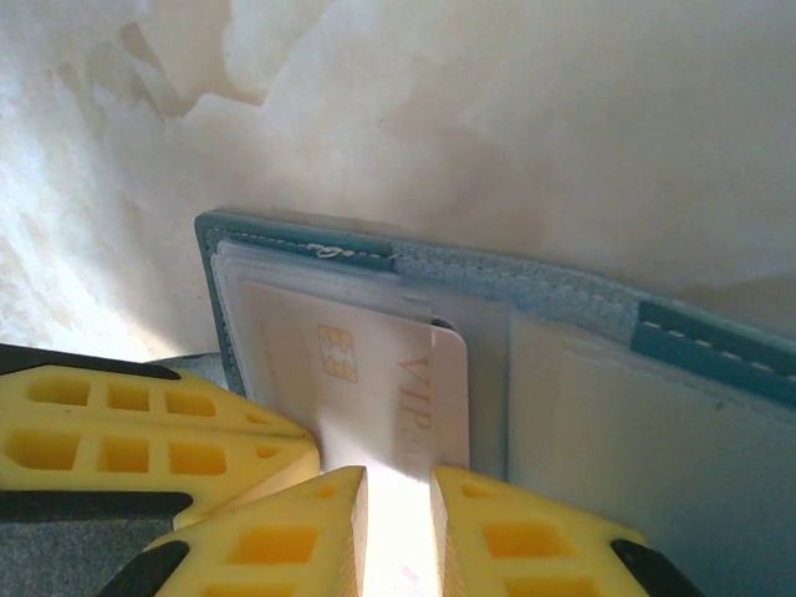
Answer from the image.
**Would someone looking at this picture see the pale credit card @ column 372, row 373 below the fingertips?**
no

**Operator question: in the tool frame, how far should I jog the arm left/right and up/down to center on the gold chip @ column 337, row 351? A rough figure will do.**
left 12 millimetres, up 22 millimetres

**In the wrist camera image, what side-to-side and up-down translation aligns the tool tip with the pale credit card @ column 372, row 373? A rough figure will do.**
left 5 millimetres, up 20 millimetres

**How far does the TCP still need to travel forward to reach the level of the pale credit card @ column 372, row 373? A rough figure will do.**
roughly 9 millimetres

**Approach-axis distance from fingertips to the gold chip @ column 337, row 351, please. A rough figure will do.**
roughly 14 millimetres

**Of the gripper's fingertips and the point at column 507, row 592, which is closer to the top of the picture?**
the gripper's fingertips

